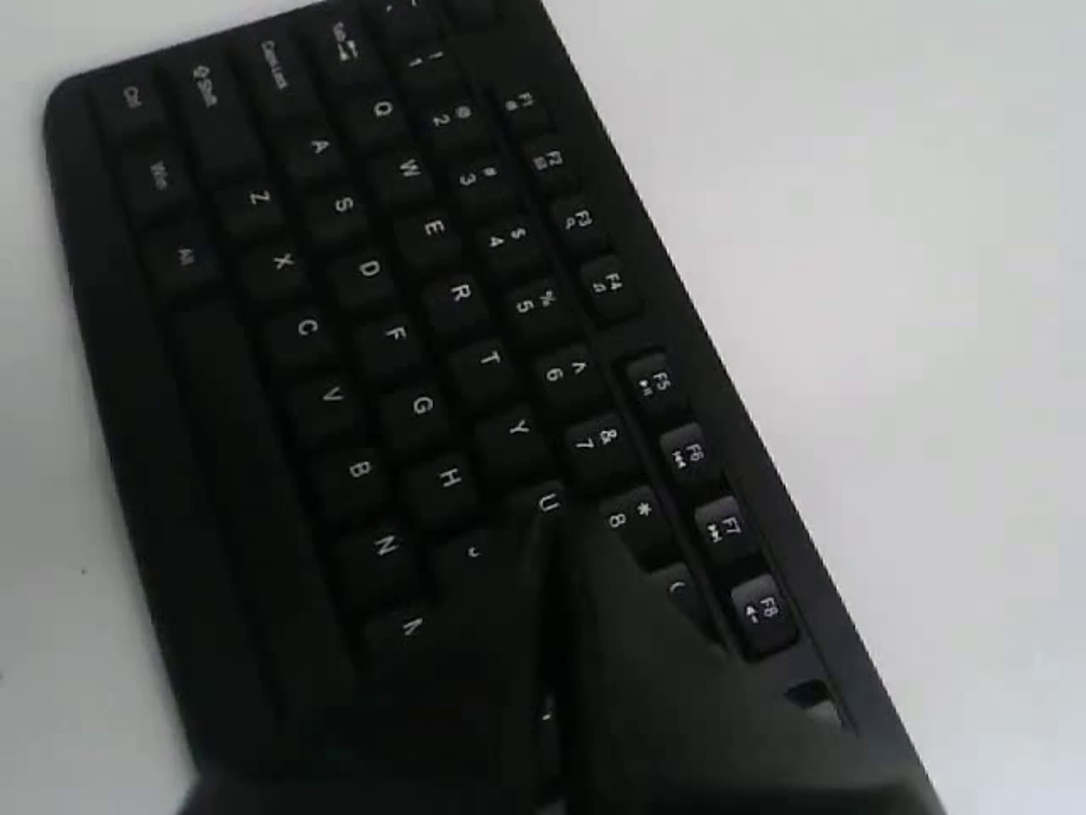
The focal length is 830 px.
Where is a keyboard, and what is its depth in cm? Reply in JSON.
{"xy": [382, 304], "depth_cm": 20.8}
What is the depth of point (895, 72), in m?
0.264
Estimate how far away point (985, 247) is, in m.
0.248
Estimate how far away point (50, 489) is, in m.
0.207
